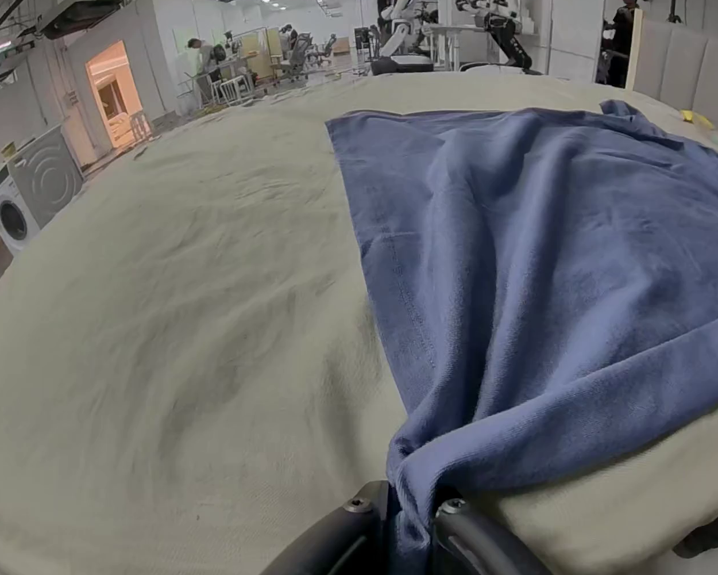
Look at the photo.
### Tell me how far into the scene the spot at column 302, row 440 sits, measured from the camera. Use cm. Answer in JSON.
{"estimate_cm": 11.5}

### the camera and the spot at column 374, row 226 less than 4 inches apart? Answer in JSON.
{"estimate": false}

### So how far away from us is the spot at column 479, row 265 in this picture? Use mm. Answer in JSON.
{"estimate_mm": 158}

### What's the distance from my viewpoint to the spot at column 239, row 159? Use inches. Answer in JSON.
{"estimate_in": 15.3}

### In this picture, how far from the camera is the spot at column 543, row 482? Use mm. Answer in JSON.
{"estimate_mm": 85}

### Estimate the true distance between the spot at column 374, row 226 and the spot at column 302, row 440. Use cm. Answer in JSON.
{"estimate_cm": 13.5}

